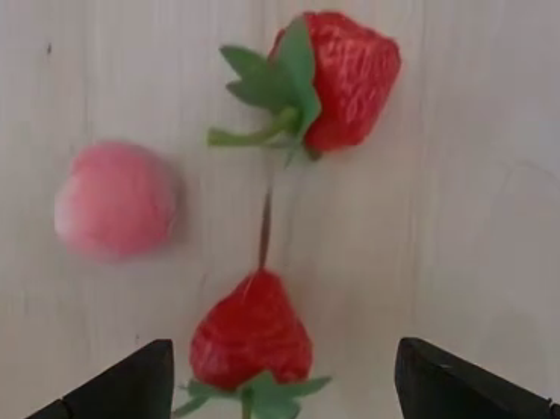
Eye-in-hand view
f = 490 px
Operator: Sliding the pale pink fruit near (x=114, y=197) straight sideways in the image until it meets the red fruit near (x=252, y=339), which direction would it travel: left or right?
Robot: right
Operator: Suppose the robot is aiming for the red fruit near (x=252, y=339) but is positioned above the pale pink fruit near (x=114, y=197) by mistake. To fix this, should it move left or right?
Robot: right
